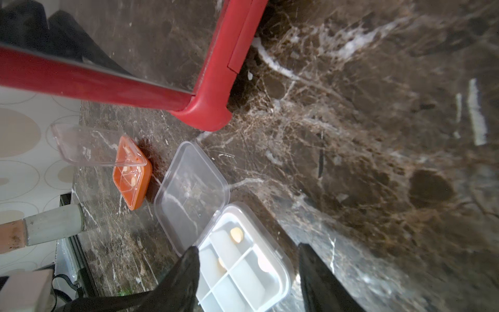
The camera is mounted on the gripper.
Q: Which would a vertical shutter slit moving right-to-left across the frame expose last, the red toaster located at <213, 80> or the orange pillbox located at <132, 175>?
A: the orange pillbox
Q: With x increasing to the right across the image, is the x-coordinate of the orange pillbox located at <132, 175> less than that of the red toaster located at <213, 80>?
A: yes
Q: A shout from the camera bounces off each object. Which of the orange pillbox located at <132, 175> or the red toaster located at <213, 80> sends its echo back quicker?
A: the red toaster
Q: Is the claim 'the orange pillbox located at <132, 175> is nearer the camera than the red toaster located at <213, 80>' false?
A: yes
